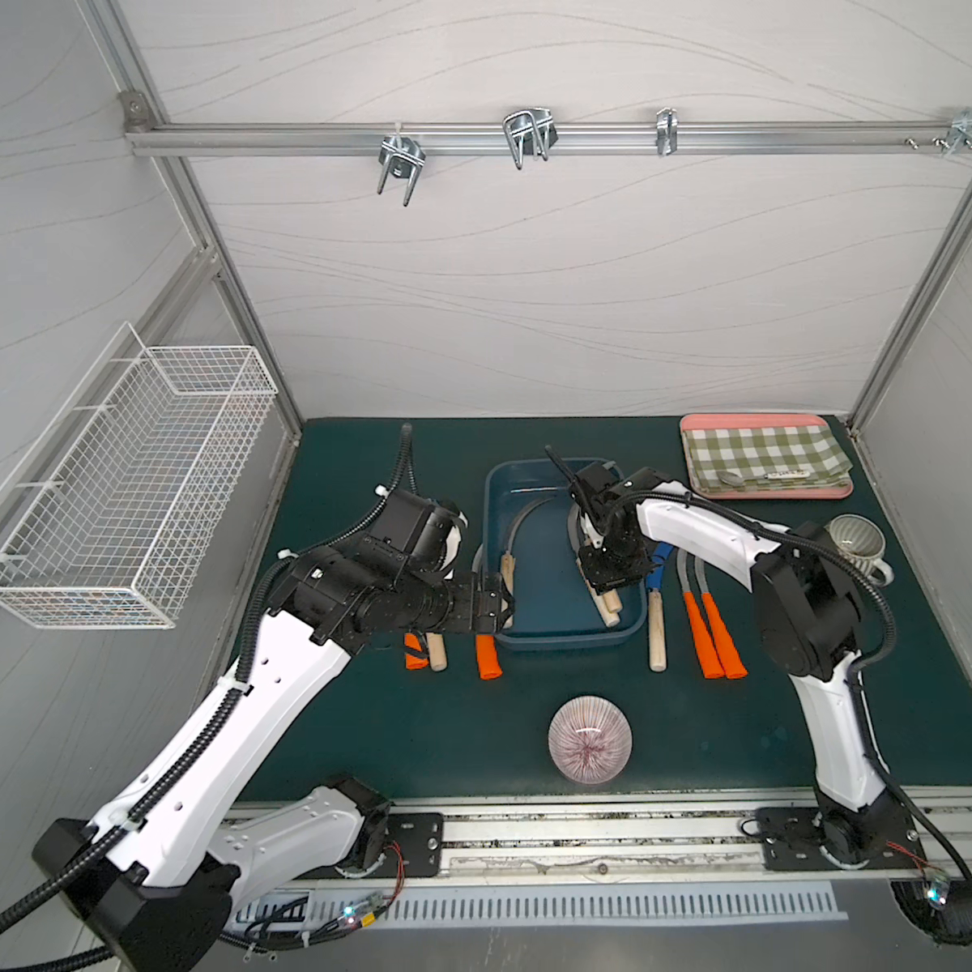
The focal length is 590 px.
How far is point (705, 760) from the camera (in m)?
0.823
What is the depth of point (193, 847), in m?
0.392
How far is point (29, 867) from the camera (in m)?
0.382
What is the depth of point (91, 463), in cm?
68.0
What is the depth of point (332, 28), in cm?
74.6
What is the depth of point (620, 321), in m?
1.091
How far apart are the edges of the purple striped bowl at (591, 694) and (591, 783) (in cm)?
11.2
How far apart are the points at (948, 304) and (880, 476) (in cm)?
35.9
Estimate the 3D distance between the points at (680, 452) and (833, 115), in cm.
59.5
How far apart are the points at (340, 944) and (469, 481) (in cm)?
65.3
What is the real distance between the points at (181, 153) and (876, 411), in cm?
129.3
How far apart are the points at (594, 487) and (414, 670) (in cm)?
39.3
